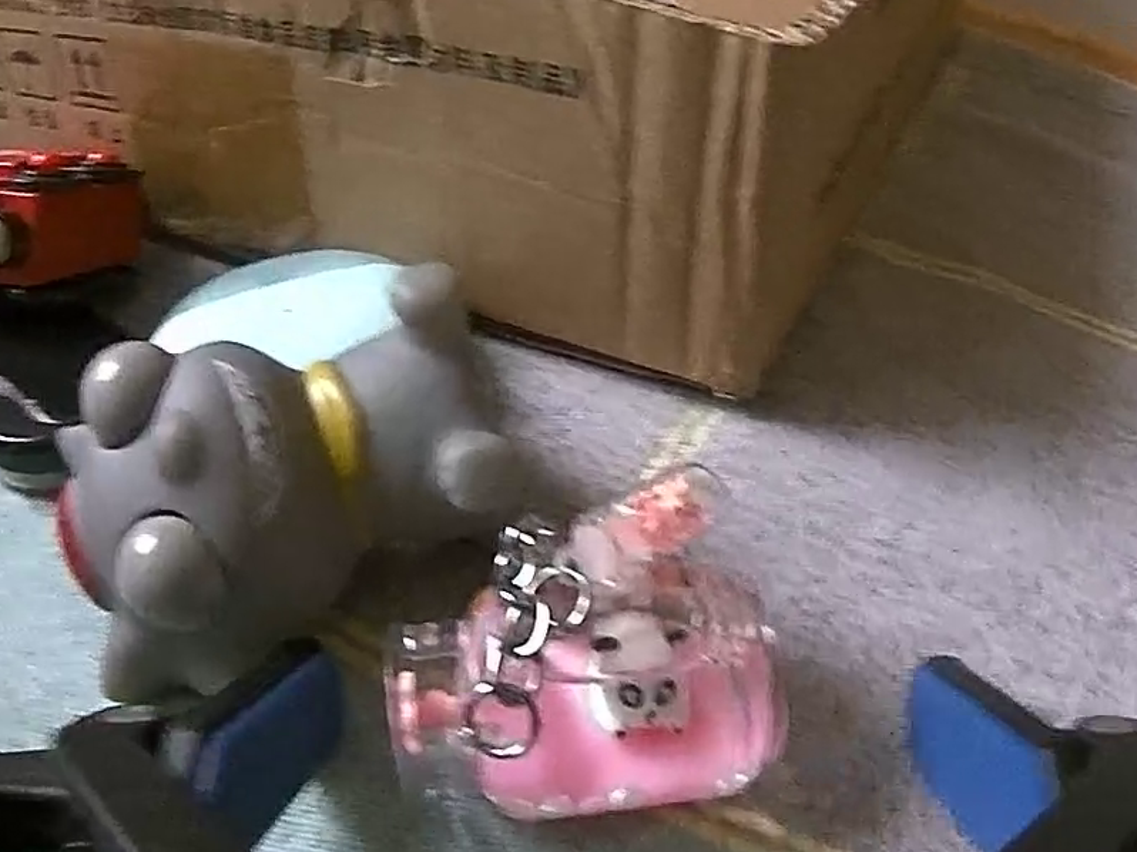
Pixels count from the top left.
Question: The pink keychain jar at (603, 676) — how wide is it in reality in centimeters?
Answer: 5.2

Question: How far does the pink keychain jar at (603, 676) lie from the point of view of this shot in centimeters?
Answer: 13.1

